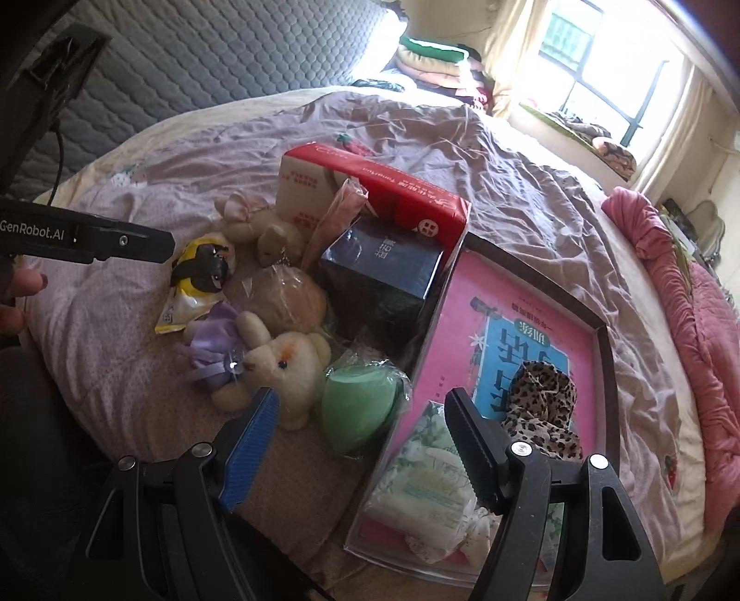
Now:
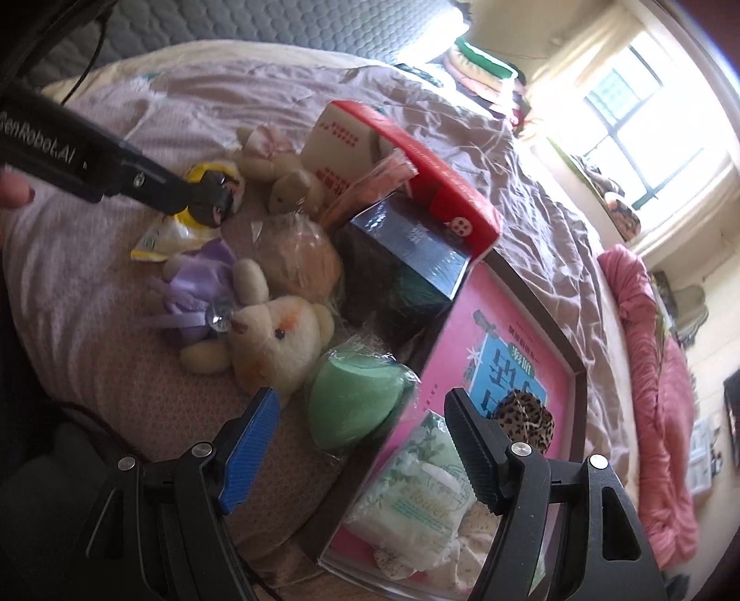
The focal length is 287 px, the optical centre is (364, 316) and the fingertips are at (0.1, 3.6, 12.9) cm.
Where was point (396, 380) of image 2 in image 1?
[384, 380]
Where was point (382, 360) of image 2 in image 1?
[375, 366]
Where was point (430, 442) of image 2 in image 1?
[431, 428]
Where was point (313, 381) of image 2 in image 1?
[321, 398]
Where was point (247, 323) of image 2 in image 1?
[254, 362]
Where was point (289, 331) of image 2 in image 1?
[290, 361]
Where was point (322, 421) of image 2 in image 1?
[334, 429]
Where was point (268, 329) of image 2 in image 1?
[272, 363]
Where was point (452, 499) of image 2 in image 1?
[459, 476]
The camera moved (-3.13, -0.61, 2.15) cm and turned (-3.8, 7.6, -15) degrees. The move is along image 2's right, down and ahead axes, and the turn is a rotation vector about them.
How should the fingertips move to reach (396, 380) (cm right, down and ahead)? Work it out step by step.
Match in image 1: (384, 380)
Lens distortion: small
Corrected for the turn = (384, 380) rotated by (3.8, -7.6, 15) degrees = (332, 359)
Parallax in x = 332 − 396 = -64 px
Pixels from centre = 332 − 364 = -32 px
Depth = (focal length × move right − pixels from centre × move ahead) / parallax = (287 × (-3.13) − (-32) × 2.15) / (-64) = (-898.31 − (-68.8)) / (-64) = -829.51 / (-64) = 13.0 cm
Right of the camera = (x − centre x) × depth / focal length = (396 − 364) × 13.0 / 287 = 1.4 cm
Down from the camera = (y − centre y) × depth / focal length = (380 − 316) × 13.0 / 287 = 2.9 cm
Offset = (right, down, depth) − fingertips = (1.4, 2.9, 13.0) − (0.1, 3.6, 12.9) = (1.3, -0.7, 0.1) cm
Would the fingertips close on that exact spot? yes
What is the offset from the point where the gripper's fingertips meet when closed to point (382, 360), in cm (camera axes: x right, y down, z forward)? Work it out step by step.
Match in image 1: (375, 366)
Lens distortion: small
Corrected for the turn = (375, 366) rotated by (3.8, -7.6, 15) degrees = (326, 343)
Parallax in x = 326 − 382 = -56 px
Pixels from centre = 326 − 364 = -38 px
Depth = (focal length × move right − pixels from centre × move ahead) / parallax = (287 × (-3.13) − (-38) × 2.15) / (-56) = (-898.31 − (-81.7)) / (-56) = -816.61 / (-56) = 14.6 cm
Right of the camera = (x − centre x) × depth / focal length = (382 − 364) × 14.6 / 287 = 0.9 cm
Down from the camera = (y − centre y) × depth / focal length = (360 − 316) × 14.6 / 287 = 2.2 cm
Offset = (right, down, depth) − fingertips = (0.9, 2.2, 14.6) − (0.1, 3.6, 12.9) = (0.8, -1.4, 1.7) cm
Would the fingertips close on that exact spot? no
